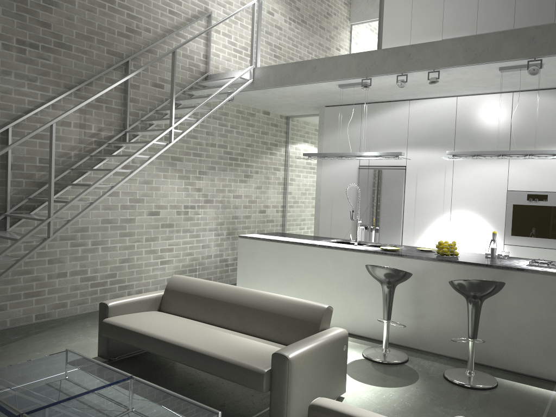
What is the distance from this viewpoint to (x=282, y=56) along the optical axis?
8.83 meters

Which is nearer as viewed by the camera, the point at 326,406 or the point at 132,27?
the point at 326,406

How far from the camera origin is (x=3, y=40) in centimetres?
495

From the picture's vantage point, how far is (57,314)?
5.59m

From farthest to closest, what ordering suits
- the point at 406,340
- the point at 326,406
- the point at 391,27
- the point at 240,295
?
the point at 391,27, the point at 406,340, the point at 240,295, the point at 326,406

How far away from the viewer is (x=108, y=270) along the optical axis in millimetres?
6104

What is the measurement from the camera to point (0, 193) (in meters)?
5.00

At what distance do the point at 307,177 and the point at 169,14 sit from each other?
11.9ft

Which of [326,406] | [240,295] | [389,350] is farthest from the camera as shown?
[389,350]

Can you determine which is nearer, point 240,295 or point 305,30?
point 240,295

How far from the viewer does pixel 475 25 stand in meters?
8.46

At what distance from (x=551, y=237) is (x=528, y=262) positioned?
1393 mm

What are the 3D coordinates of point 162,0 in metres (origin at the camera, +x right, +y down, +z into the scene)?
(-1.58, -2.83, 6.55)

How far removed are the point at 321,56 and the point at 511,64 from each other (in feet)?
17.7

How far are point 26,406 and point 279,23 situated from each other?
7536 mm

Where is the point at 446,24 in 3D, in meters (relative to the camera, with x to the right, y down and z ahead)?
(3.07, -3.34, 8.76)

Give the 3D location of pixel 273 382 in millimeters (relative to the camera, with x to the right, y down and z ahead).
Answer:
(-30, 1145, 3168)

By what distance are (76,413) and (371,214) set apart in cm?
529

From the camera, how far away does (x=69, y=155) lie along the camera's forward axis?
5.59m

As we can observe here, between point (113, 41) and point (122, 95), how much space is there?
0.66 metres

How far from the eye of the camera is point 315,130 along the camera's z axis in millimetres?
8687

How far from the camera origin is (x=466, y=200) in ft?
21.4

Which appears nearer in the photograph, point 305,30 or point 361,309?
point 361,309
